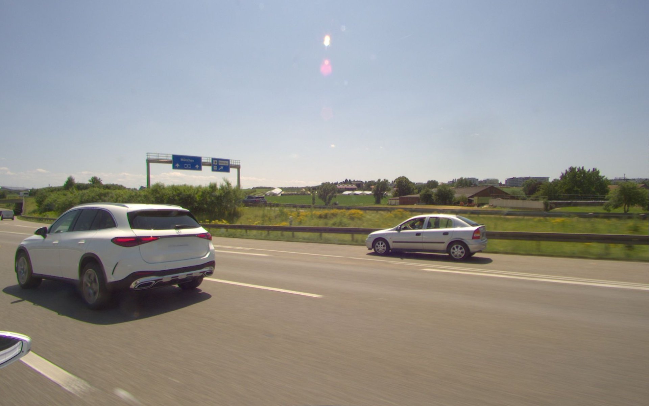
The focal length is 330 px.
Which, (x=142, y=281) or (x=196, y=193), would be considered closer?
(x=142, y=281)

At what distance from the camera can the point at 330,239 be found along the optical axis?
1720 centimetres

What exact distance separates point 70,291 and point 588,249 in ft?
53.8

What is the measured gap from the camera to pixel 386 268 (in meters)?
9.19

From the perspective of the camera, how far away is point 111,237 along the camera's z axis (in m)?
5.05

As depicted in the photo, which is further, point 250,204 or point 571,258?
point 250,204

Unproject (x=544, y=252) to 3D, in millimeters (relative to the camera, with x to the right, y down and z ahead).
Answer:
(8174, 1559, 12388)

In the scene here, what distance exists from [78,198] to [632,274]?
7084 centimetres

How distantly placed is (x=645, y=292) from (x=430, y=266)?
4432mm

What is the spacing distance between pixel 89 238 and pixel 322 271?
16.8 feet

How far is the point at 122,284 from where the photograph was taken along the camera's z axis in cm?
467

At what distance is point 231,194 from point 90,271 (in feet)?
93.3

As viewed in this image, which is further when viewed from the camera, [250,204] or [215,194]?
[250,204]

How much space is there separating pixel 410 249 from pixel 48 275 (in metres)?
9.41

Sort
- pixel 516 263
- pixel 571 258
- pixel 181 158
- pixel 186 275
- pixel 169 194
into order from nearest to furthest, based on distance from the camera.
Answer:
pixel 186 275, pixel 516 263, pixel 571 258, pixel 169 194, pixel 181 158

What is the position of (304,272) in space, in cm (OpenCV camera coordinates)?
(-52, 155, 845)

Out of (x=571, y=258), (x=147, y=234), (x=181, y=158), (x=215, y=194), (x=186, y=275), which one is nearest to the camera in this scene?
(x=186, y=275)

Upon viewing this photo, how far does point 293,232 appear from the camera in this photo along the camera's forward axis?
71.3 ft

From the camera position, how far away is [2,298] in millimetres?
5841

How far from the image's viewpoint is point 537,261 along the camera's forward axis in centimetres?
1060

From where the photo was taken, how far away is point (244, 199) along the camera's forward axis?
114ft

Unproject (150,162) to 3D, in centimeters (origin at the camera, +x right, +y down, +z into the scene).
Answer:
(-2963, -765, 5636)

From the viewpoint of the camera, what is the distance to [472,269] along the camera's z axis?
8974 mm
